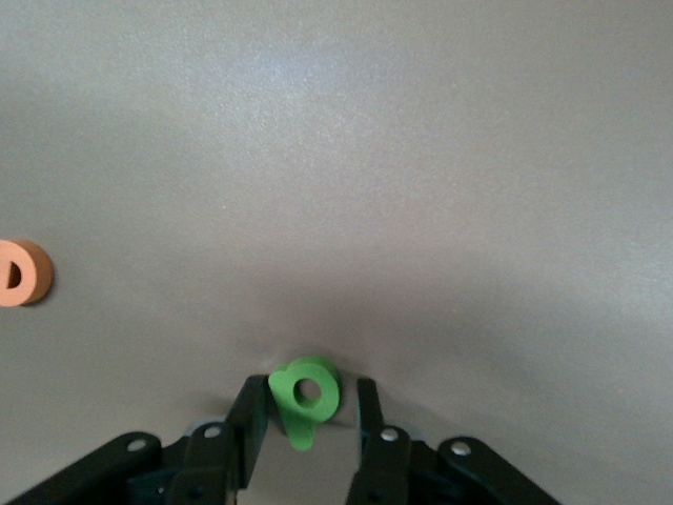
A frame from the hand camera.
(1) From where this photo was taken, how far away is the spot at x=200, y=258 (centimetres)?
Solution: 15.3 cm
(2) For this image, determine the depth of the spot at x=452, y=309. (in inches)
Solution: 5.9 in
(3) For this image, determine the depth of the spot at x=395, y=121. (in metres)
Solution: 0.144 m
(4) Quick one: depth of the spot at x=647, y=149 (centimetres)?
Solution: 14.1 cm
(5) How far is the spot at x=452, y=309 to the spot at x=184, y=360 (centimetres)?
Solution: 10.5 cm
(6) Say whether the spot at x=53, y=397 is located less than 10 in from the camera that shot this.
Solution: Yep
